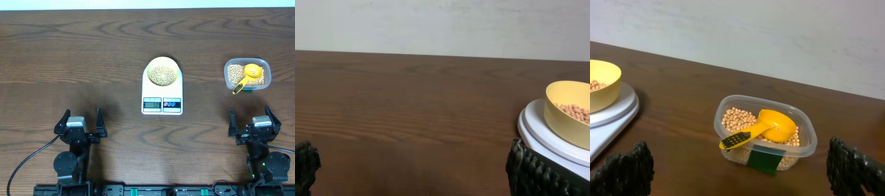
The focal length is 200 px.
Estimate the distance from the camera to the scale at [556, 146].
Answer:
27.2 cm
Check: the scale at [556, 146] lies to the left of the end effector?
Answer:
no
